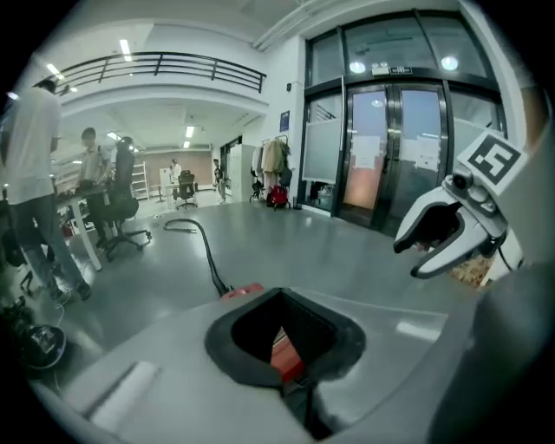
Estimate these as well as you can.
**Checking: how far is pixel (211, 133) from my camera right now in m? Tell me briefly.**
That's 4.19 metres.

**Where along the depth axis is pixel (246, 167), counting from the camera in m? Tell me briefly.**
The camera is 3.40 metres from pixel (246, 167).

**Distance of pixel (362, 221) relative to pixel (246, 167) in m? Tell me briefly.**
Somewhere around 3.09 metres.

